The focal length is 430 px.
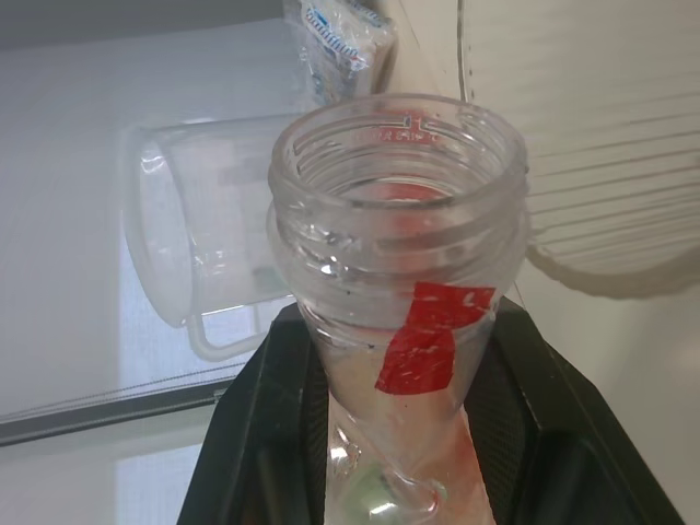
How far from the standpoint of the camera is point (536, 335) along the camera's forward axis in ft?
0.226

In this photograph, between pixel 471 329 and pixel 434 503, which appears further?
pixel 434 503

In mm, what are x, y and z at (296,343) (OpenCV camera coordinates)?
(-8, 13, 67)

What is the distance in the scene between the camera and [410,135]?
7.9 centimetres

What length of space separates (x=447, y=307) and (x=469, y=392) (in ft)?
0.073

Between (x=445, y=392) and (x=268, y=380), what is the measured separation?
1.09 inches

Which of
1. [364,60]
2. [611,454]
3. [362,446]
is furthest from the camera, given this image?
[364,60]

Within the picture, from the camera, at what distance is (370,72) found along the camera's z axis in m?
0.471

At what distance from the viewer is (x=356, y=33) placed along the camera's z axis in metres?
0.435

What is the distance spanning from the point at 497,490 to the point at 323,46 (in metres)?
0.509

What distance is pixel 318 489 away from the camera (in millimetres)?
64

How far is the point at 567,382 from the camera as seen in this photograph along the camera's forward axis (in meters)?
0.063

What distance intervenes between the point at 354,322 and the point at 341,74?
1.634 feet

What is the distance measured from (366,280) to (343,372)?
0.016 m

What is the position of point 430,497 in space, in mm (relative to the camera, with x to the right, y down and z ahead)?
(18, 54, 99)

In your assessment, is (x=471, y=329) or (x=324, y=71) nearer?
(x=471, y=329)

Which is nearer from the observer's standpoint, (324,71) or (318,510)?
(318,510)

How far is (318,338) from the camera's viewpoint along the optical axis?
6.7cm

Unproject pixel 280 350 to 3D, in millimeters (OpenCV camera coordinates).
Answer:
(-11, 13, 66)

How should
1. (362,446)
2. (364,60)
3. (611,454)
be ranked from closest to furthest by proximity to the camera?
1. (611,454)
2. (362,446)
3. (364,60)

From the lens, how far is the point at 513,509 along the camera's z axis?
65 mm

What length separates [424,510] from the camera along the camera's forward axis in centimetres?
10.0
